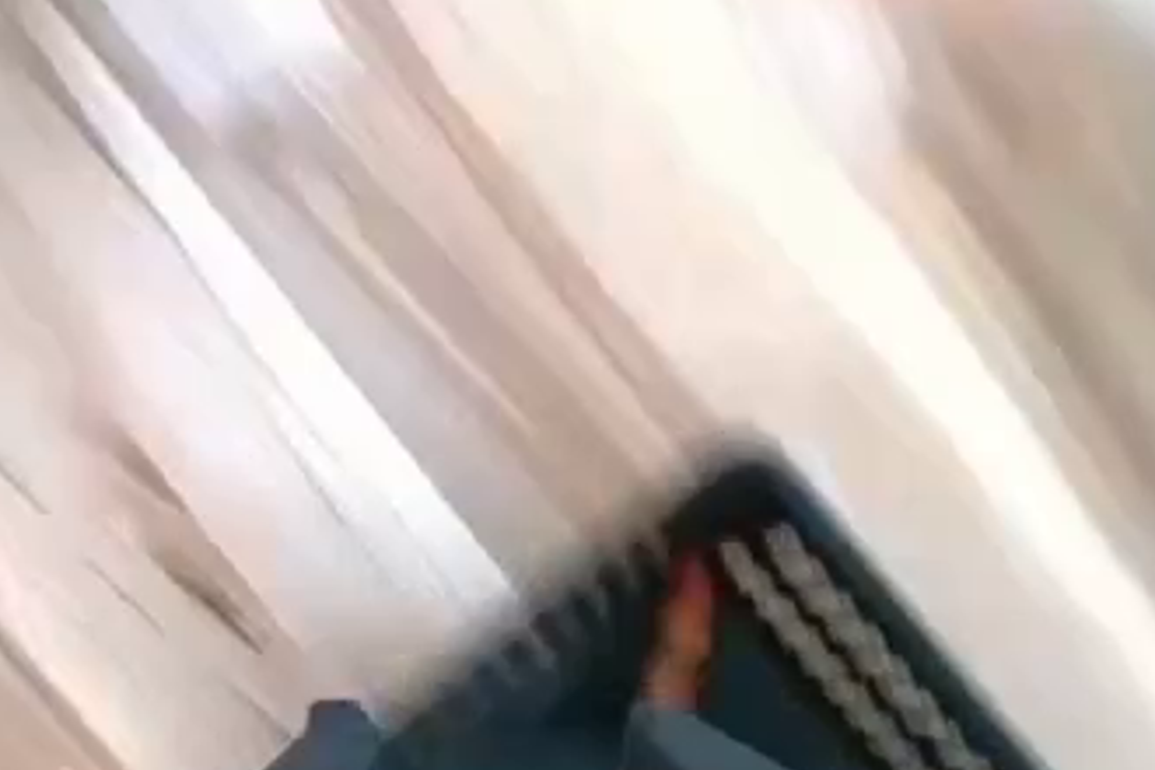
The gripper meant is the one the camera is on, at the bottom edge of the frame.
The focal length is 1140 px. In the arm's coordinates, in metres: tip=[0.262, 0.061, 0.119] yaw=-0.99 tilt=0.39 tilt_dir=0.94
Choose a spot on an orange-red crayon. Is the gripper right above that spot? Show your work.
Orange-red crayon: pixel (677, 652)
Where the gripper would land: (549, 648)
Error right in the image ≈ 0.026 m
Error up in the image ≈ 0.000 m
Image right, in the arm's axes = (cos(yaw), sin(yaw)) = (cos(-0.99), sin(-0.99)) = (0.549, -0.836)
Image up, in the arm's axes = (-sin(yaw), cos(yaw)) = (0.836, 0.549)
Move = error right * image right + error up * image up = 0.026 * (0.549, -0.836) + 0.000 * (0.836, 0.549) = (0.014, -0.022) m
New position = tip + move = (0.262, 0.061) + (0.014, -0.022) = (0.276, 0.039) m
Distance to move = sqrt(0.014^2 + (-0.022)^2) = 0.026 m
Lined up (within 0.02 m)? 0.026 >= 0.02, so no
